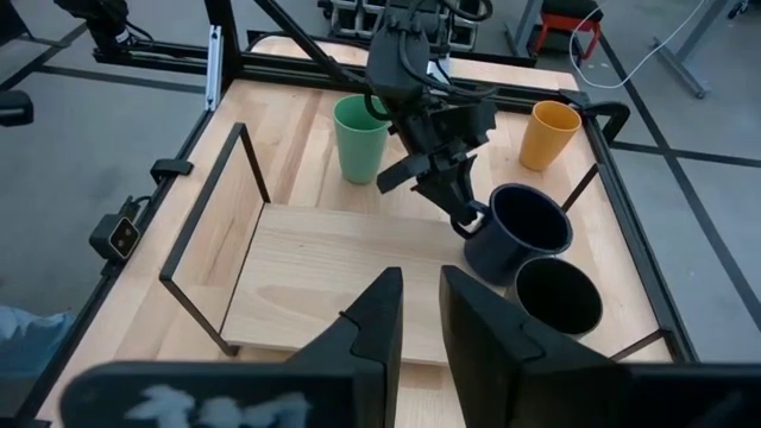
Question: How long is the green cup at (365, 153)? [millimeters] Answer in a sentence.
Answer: The overall length of the green cup at (365, 153) works out to 136 mm.

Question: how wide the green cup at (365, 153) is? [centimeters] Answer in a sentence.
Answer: The width across the green cup at (365, 153) works out to 7.1 cm.

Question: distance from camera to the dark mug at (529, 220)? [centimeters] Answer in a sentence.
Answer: The dark mug at (529, 220) has a depth from the camera of 47.4 cm.

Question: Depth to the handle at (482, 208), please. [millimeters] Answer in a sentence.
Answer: The handle at (482, 208) appears at a camera distance of 448 mm.

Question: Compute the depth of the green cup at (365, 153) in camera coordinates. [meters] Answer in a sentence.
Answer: The green cup at (365, 153) has a depth from the camera of 0.567 m.

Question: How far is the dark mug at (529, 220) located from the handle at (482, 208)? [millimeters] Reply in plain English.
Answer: Straight-line distance, the dark mug at (529, 220) to the handle at (482, 208): 72 mm.

